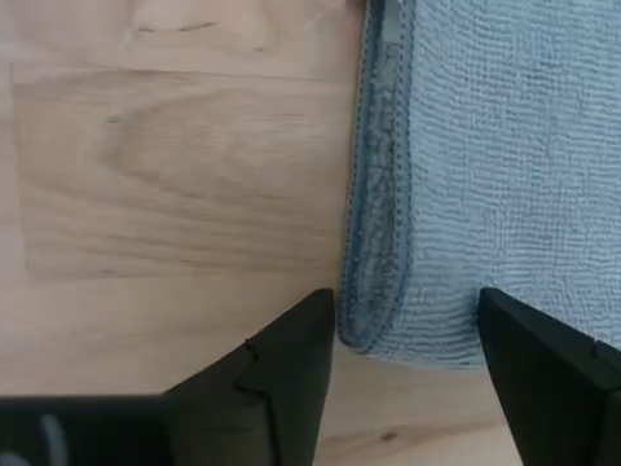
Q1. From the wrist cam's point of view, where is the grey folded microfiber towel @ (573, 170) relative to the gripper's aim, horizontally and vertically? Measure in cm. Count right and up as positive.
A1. [4.8, 3.2]

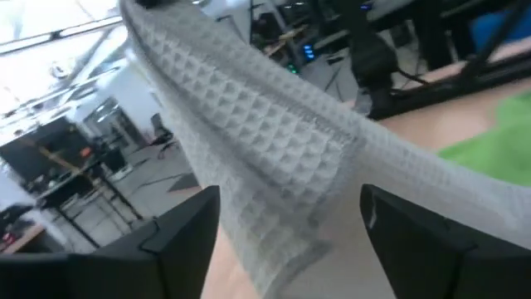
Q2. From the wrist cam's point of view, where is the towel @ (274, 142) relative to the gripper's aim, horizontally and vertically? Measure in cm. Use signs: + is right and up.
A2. [-0.7, 1.7]

